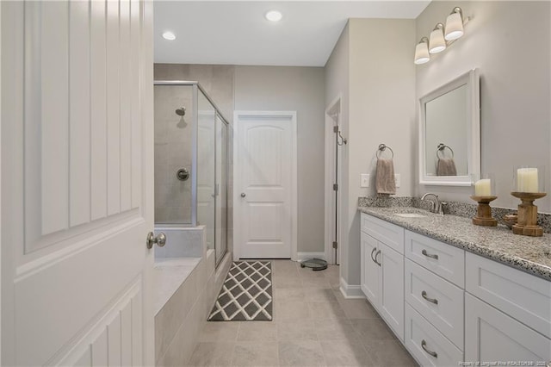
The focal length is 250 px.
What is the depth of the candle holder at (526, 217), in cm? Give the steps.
Endpoints: (528, 192), (528, 236)
Real span ≈ 20.6 cm
Span in the image = 236 - 192 = 44 px
Depth = focal length * real span / span in the image = 250 * 20.6 / 44 = 117.0 cm
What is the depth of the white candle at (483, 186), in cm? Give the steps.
Endpoints: (482, 178), (482, 196)
Real span ≈ 10.1 cm
Span in the image = 196 - 178 = 18 px
Depth = focal length * real span / span in the image = 250 * 10.1 / 18 = 140.3 cm
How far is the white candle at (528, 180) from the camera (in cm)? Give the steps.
Endpoints: (527, 167), (527, 192)
Real span ≈ 11.8 cm
Span in the image = 192 - 167 = 25 px
Depth = focal length * real span / span in the image = 250 * 11.8 / 25 = 118.0 cm
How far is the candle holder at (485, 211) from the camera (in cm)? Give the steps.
Endpoints: (484, 195), (484, 226)
Real span ≈ 17.6 cm
Span in the image = 226 - 195 = 31 px
Depth = focal length * real span / span in the image = 250 * 17.6 / 31 = 141.9 cm
